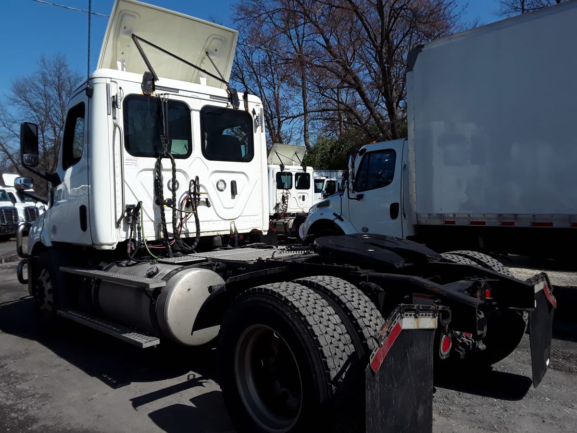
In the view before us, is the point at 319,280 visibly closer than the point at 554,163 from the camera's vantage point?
Yes

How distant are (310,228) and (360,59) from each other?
15.4 meters

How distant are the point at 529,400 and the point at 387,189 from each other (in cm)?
458

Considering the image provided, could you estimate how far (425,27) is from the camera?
21.0 meters

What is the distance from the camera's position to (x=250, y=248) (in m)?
5.66

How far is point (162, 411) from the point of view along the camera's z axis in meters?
3.88

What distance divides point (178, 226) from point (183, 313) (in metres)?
1.42

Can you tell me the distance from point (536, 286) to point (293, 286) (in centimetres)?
169

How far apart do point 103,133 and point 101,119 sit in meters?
0.16

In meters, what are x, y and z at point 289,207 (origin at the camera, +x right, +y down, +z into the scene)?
(0.03, -0.34, 18.22)

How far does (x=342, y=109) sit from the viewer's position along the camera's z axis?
22.3 meters

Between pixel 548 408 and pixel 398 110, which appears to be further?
pixel 398 110

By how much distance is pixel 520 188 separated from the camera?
6191 mm

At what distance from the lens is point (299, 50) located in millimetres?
25609

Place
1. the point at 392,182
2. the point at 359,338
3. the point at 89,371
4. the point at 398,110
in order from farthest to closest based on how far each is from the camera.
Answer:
the point at 398,110 → the point at 392,182 → the point at 89,371 → the point at 359,338

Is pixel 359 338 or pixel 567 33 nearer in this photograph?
pixel 359 338

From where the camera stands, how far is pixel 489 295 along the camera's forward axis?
3.35 metres

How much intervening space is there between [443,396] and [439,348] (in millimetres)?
1009

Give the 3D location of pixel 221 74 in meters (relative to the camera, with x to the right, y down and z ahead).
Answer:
(-0.87, -1.85, 6.17)

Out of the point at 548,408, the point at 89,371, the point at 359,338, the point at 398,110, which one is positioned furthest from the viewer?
the point at 398,110

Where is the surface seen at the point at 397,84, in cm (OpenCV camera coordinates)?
(504, -606, 2186)

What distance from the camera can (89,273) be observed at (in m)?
5.04

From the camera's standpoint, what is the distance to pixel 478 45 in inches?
256
